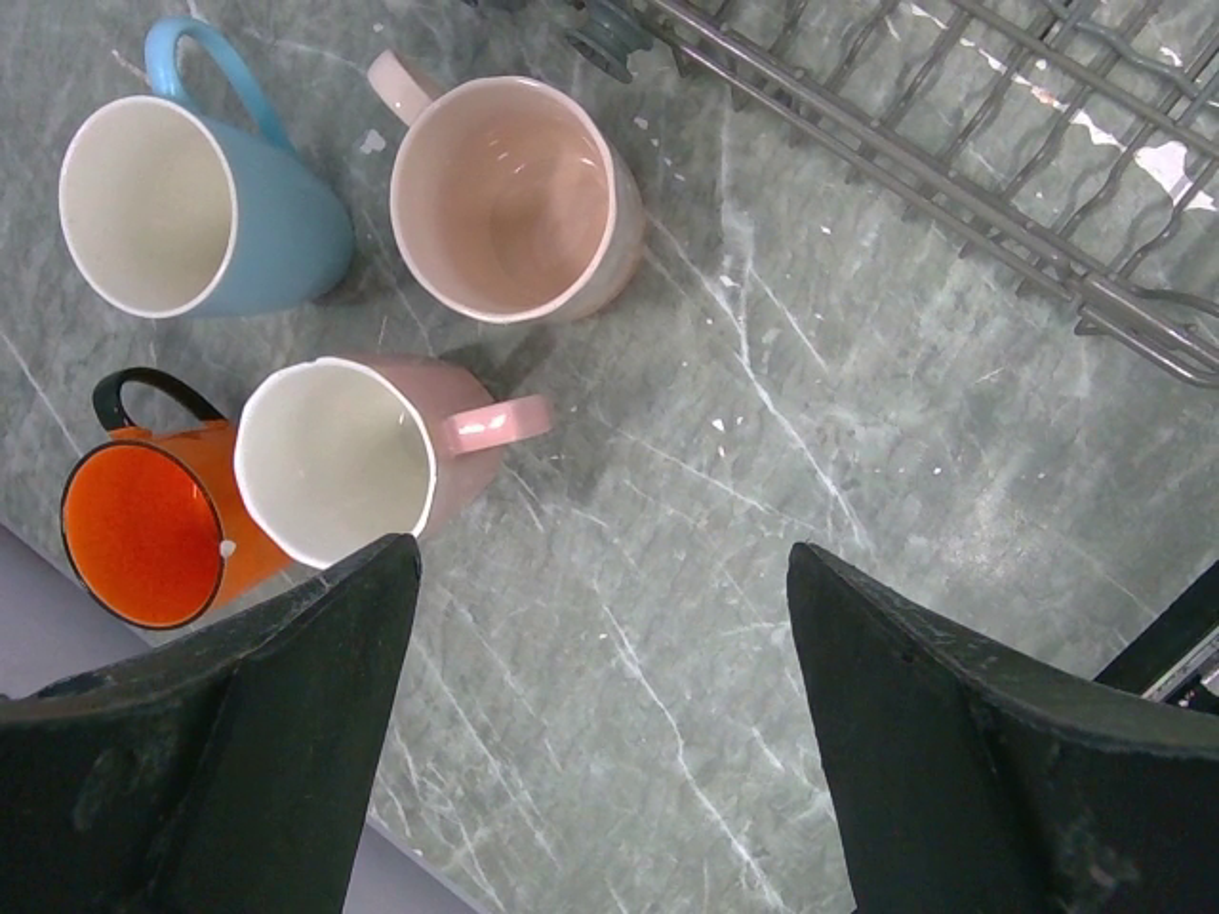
With a barrier placed midway between the orange mug at pixel 162,541 and the cup, which side of it in the image, right or left, would the arm reach to grab the orange mug at pixel 162,541?
(A) left
(B) right
Answer: A
To drag the cup away from the orange mug at pixel 162,541, should I pull it rightward in the picture?
(A) no
(B) yes
Answer: B
To reach the light blue mug at pixel 193,214 from the image centre, should the gripper move towards or away from the image's left edge?
(A) away from
(B) towards
Answer: B
After turning the picture upside down, would the orange mug at pixel 162,541 end up nearer the bottom edge than the cup?
(A) yes
(B) no
Answer: B
